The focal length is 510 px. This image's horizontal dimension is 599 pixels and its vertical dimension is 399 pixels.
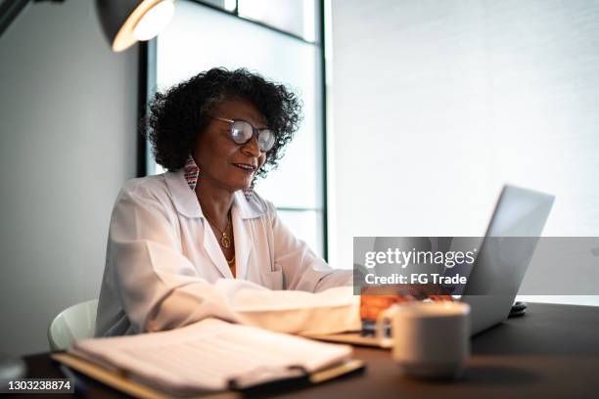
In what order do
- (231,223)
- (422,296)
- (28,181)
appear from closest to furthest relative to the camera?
(422,296)
(231,223)
(28,181)

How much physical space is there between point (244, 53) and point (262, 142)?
180 centimetres

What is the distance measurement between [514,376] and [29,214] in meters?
2.24

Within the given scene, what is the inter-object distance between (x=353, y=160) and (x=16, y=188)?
231cm

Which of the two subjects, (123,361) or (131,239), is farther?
(131,239)

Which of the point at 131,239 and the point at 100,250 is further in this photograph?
the point at 100,250

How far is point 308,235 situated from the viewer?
393cm

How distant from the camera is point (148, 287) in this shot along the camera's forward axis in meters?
1.09

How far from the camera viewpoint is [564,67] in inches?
121

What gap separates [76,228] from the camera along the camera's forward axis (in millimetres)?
2496

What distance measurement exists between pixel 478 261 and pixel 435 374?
0.28 meters

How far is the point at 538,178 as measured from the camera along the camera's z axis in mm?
3094

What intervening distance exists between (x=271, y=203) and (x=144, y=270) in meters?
1.01

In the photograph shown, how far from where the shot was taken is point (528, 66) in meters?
3.20

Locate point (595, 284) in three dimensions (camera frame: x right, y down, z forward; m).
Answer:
(1.72, 0.49, 2.94)

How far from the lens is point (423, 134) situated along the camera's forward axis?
354 cm

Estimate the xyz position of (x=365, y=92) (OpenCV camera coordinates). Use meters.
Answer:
(0.50, -0.81, 3.82)

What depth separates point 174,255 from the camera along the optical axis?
1184 millimetres

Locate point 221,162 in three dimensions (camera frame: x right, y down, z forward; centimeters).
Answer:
(-28, -13, 182)

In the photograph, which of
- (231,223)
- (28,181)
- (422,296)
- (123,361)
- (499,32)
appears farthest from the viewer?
(499,32)

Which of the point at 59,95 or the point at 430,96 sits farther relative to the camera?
the point at 430,96

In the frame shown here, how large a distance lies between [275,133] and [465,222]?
5.75 feet

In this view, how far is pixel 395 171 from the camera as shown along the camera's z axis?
3.63 m
